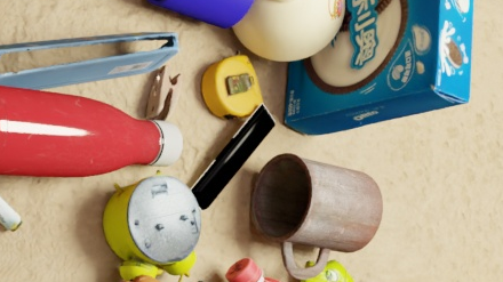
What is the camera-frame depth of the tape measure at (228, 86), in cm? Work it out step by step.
Edges: (237, 54), (237, 118)
Real span across the line of sight ≈ 6.4 cm
Span in pixels = 118 − 54 = 64 px
Focal length ≈ 1050 px
Distance from the camera = focal length × real span / span in pixels = 1050 × 6.4 / 64 = 105.0 cm
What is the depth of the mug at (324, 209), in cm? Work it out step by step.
Edges: (250, 216), (381, 216)
Real span across the line of sight ≈ 13.4 cm
Span in pixels = 381 − 250 = 131 px
Distance from the camera = focal length × real span / span in pixels = 1050 × 13.4 / 131 = 107.4 cm
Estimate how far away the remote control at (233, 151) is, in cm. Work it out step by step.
Edges: (269, 112), (196, 200)
Real span across the line of sight ≈ 11.4 cm
Span in pixels = √((269 − 196)² + (200 − 112)²) = 114 px
Distance from the camera = focal length × real span / span in pixels = 1050 × 11.4 / 114 = 105.0 cm
